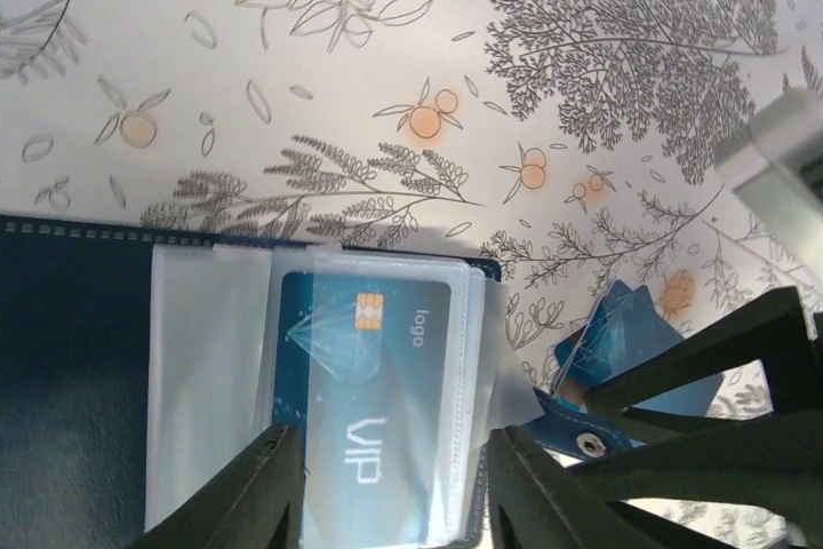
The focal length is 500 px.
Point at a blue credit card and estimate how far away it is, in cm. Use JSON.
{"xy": [360, 353], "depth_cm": 15.1}
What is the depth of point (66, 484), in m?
0.14
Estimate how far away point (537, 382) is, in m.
0.20
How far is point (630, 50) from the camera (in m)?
0.20
